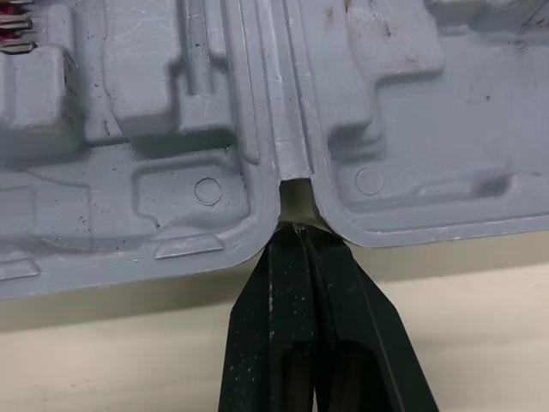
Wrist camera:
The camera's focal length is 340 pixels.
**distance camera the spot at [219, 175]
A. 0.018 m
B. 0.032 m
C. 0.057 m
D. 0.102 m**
D. 0.102 m

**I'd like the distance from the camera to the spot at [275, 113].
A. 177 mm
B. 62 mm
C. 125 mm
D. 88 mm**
D. 88 mm

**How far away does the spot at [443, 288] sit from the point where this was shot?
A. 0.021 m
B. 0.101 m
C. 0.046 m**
B. 0.101 m

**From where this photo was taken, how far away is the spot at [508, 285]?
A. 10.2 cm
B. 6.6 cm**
A. 10.2 cm

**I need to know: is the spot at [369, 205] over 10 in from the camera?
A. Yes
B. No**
B. No

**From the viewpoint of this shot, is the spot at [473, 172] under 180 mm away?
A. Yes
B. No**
A. Yes

